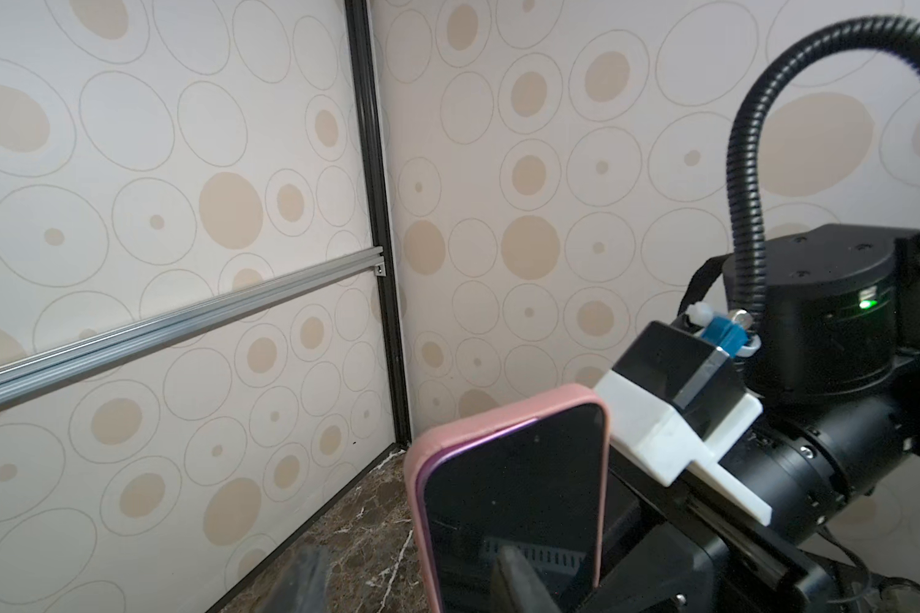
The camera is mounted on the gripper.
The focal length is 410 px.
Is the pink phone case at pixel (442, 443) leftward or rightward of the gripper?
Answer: right
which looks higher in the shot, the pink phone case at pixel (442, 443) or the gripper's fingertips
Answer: the pink phone case at pixel (442, 443)
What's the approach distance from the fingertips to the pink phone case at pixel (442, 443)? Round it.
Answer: 4cm
